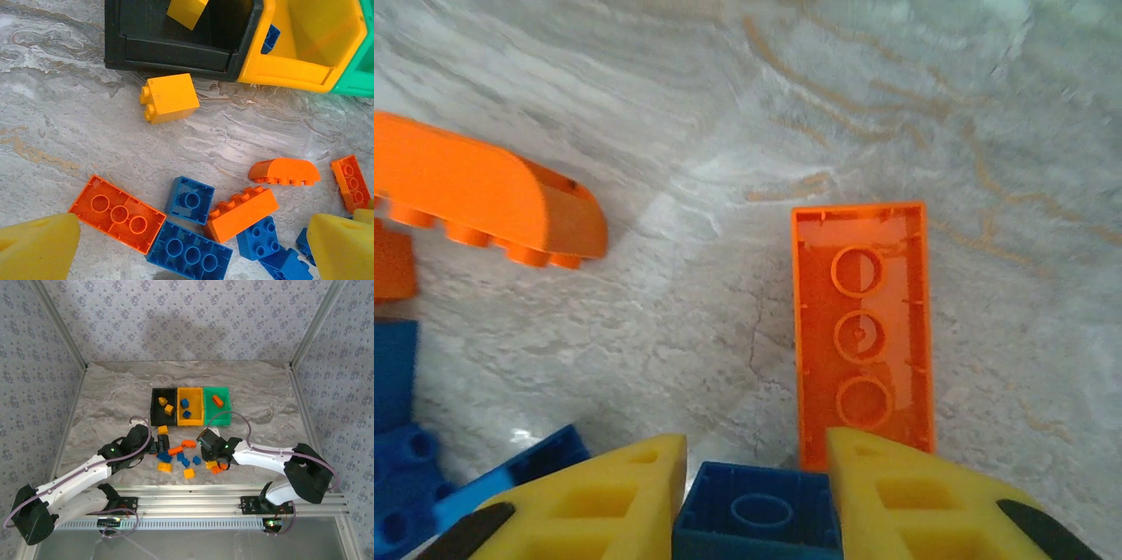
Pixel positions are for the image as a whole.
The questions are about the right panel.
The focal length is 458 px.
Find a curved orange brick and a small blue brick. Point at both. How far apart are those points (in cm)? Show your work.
Curved orange brick: at (485, 192), depth: about 10.0 cm
Small blue brick: at (756, 513), depth: about 9.0 cm
Difference across the image: about 8.9 cm
Depth difference = 10.0 - 9.0 = 1.0 cm
Distance = sqrt(difference across the image^2 + depth difference^2) = sqrt(8.9^2 + 1.0^2) = 9.0 cm
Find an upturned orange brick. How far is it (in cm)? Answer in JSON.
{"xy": [861, 328], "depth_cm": 11.4}
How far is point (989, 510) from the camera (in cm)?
6.0
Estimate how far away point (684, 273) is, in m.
0.127
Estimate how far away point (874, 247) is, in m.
0.115
